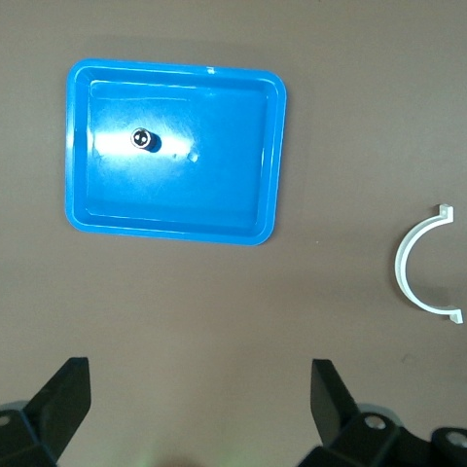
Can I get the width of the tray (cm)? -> 33.2 cm
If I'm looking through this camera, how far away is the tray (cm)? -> 58.5 cm
